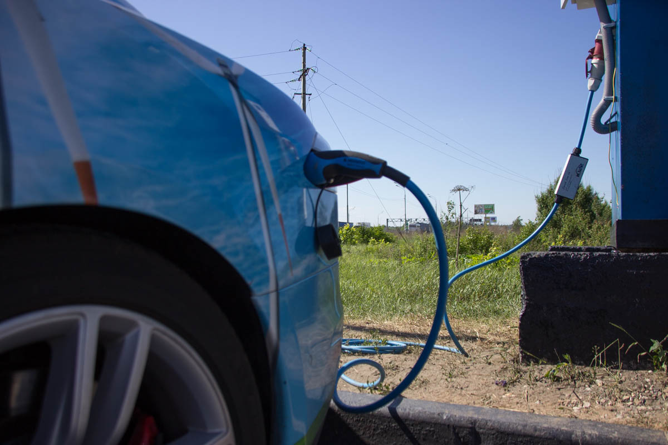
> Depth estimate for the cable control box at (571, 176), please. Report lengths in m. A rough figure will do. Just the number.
2.39
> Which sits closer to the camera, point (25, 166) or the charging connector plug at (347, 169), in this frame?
point (25, 166)
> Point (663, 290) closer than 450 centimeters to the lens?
yes
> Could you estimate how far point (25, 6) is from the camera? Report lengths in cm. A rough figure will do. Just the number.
88
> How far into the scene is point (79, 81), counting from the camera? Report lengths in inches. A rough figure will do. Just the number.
35
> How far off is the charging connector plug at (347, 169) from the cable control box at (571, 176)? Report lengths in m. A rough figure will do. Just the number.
1.48
